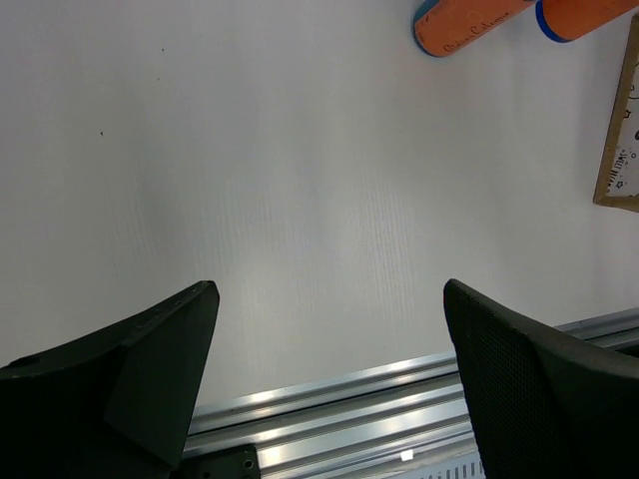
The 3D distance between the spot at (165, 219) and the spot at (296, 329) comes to 162 millimeters.
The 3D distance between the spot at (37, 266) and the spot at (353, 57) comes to 338 millimeters.
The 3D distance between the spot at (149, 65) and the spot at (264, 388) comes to 315 millimeters.
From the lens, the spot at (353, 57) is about 370 millimeters away.
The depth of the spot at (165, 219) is 346 millimeters.
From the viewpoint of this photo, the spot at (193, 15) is 333 millimeters away.
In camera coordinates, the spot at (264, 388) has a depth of 386 millimeters.
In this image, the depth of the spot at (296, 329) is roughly 387 millimeters.
